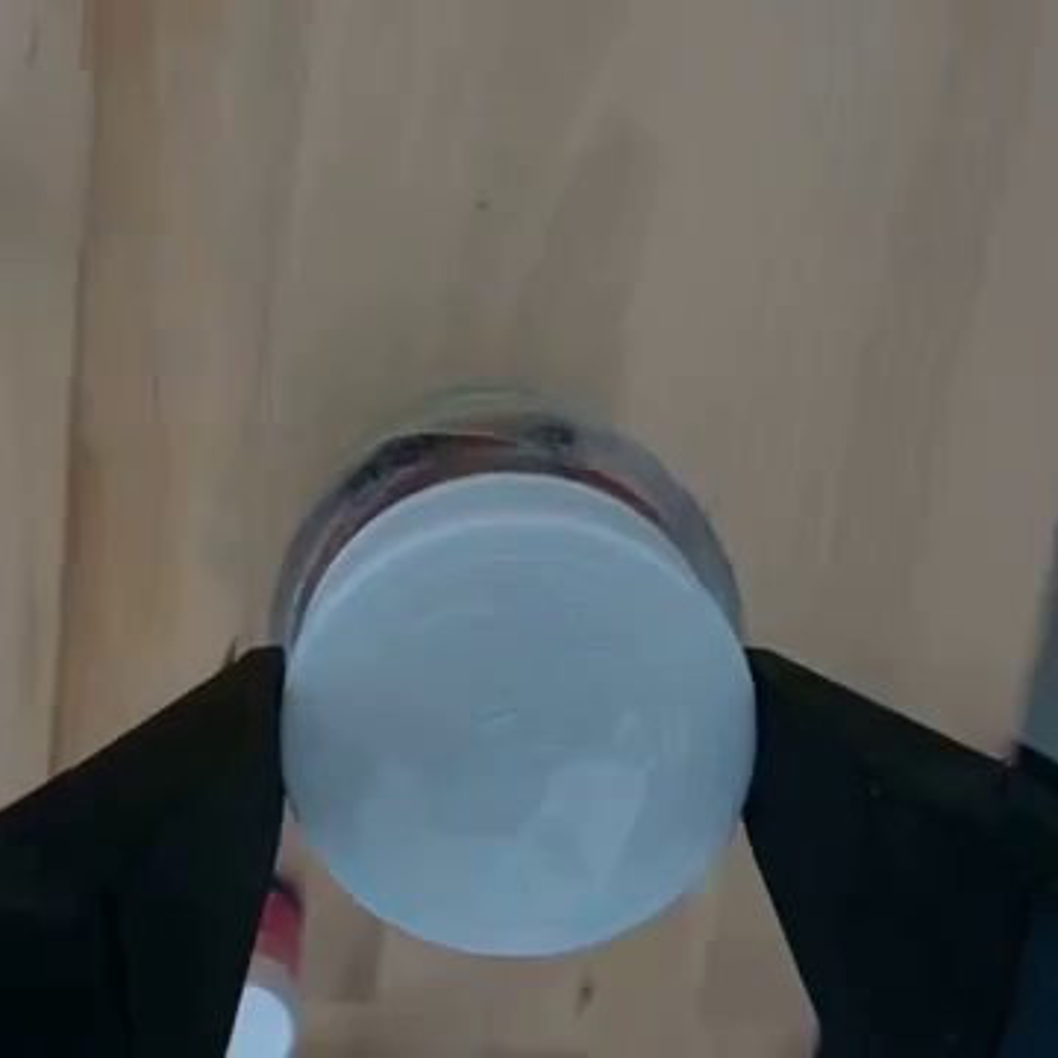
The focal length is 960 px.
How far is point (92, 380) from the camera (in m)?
0.354
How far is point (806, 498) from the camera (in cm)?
23.3
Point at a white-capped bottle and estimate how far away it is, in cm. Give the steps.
Location: (512, 739)
Endpoints: (283, 700), (749, 660)
Apparent span = √((749 - 283)² + (700 - 660)²) = 468 px
Physical span ≈ 4.6 cm
Distance = focal length × physical span / apparent span = 960 × 4.6 / 468 = 9.4 cm
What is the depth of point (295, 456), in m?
0.219
